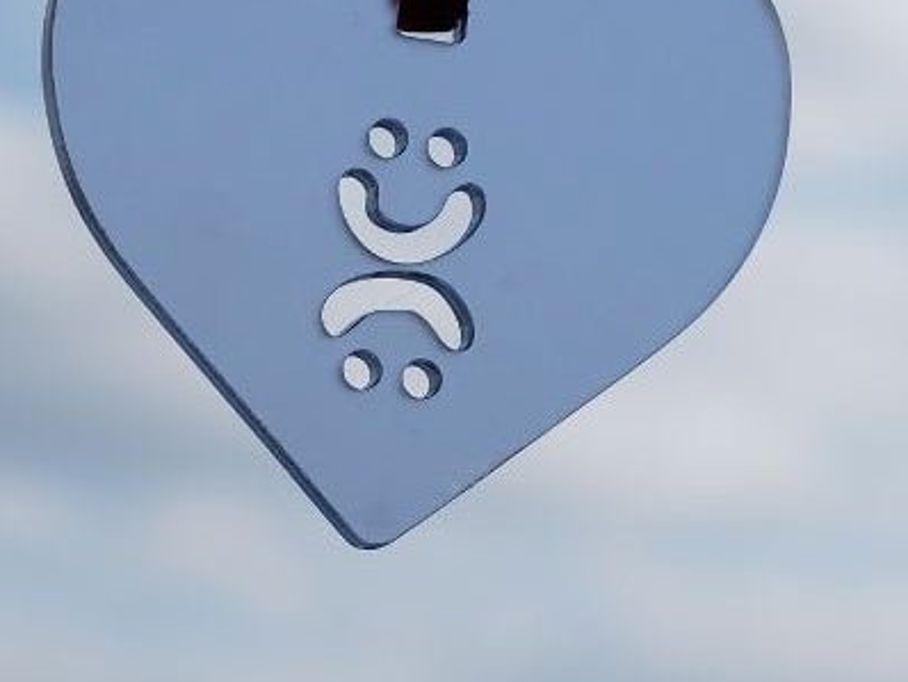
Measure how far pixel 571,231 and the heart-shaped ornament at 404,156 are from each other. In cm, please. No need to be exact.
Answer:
That's roughly 3 cm.
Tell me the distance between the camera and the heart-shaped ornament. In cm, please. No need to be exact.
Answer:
That's 65 cm.
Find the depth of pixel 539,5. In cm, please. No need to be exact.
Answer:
The depth is 66 cm.
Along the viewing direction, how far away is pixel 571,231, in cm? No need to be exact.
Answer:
The camera is 67 cm from pixel 571,231.
